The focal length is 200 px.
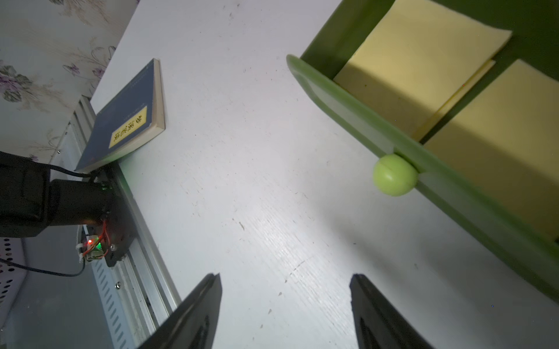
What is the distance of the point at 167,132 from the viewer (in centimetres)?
28.9

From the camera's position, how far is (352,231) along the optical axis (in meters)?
0.15

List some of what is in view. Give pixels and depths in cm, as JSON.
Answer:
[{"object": "round light-green knob", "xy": [394, 174], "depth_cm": 11.1}]

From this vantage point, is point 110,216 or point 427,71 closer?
point 427,71

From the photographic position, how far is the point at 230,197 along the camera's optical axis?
0.21 m

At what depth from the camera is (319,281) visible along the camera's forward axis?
0.528 feet

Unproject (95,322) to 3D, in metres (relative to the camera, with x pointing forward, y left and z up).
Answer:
(0.298, 0.283, -0.211)

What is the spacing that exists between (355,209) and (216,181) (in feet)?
0.50

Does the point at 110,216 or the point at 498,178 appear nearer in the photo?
the point at 498,178

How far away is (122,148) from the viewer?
306 mm

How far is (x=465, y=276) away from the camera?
0.12 m

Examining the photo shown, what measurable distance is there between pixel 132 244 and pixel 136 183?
3.34 inches

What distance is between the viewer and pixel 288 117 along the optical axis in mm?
197

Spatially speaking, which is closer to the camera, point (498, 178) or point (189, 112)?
point (498, 178)

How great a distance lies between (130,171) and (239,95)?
0.753 feet

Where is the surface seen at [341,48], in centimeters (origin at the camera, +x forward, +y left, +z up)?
(15.8, -4.9, 9.4)

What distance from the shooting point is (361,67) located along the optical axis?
0.16 meters

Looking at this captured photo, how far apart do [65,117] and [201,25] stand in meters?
0.45
